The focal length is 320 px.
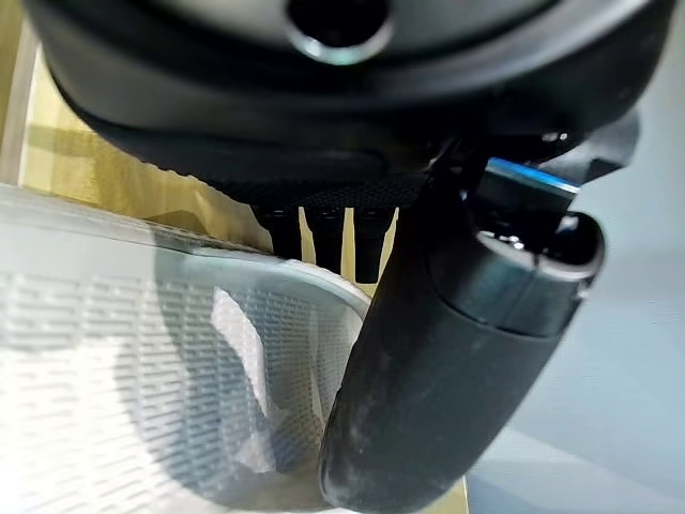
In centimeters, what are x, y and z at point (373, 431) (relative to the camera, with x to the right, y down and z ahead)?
(0.3, 3.7, 7.6)

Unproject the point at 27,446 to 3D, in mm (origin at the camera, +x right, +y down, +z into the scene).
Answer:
(-74, 39, 70)

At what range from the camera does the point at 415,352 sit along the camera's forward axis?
0.06 m

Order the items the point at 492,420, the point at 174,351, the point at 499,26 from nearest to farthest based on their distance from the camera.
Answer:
the point at 499,26, the point at 492,420, the point at 174,351

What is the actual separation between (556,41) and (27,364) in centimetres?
11.1

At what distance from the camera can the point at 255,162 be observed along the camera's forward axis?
54mm

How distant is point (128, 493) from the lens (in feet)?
0.29

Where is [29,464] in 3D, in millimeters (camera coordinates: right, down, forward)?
(-74, 43, 70)

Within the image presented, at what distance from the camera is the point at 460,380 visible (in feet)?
0.20

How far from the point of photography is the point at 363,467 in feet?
0.27

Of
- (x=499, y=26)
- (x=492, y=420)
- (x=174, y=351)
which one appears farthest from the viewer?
(x=174, y=351)

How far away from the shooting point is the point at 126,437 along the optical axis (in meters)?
0.09

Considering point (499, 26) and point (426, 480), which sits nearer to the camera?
point (499, 26)

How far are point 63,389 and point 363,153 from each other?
8.9 cm

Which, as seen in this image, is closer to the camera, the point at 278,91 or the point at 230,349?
the point at 278,91

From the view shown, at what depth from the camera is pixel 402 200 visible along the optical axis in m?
0.07

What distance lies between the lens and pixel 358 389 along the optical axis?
3.00 inches

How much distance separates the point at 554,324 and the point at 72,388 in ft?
0.35

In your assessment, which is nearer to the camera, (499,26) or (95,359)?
(499,26)

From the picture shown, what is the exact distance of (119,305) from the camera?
0.07 meters

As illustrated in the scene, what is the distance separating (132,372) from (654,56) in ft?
0.41

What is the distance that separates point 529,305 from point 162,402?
0.10 meters

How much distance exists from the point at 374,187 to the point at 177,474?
0.10 m
